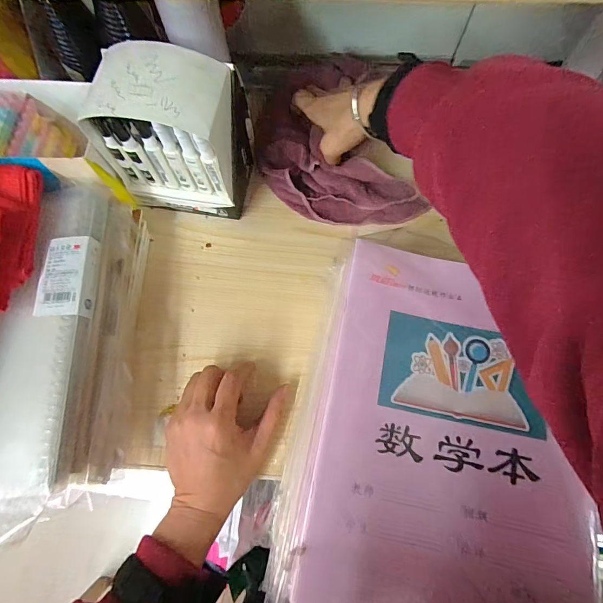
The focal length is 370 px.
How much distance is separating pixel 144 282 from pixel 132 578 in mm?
265

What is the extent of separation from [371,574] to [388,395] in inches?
4.36

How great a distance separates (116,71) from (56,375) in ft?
0.87

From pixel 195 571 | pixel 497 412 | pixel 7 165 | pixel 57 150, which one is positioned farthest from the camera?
pixel 57 150

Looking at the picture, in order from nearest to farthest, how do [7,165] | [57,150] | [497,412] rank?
[497,412], [7,165], [57,150]

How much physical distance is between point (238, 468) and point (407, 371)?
16.8 cm

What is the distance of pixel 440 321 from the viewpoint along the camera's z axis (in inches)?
11.36

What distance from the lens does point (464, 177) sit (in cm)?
23.7

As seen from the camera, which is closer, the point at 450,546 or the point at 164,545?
the point at 450,546

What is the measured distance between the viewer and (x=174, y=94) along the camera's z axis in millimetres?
313

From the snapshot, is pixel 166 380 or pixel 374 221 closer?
pixel 166 380

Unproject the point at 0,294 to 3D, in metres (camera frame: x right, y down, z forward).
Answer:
(-0.261, -0.006, 0.325)

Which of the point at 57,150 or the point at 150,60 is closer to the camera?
the point at 150,60

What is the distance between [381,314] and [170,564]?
0.26 meters

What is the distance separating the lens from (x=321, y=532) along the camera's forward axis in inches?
9.41

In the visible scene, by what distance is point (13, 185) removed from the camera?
34.6 centimetres

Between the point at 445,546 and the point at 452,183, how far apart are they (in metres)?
0.24

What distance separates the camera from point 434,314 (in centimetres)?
29.0

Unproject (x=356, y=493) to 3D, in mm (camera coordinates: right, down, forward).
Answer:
(37, 128, 249)

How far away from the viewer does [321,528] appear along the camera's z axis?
9.44 inches

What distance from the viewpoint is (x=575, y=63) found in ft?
1.57

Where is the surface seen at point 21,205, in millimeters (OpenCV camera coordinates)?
(-258, -89, 345)

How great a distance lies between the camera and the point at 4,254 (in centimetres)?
32.4
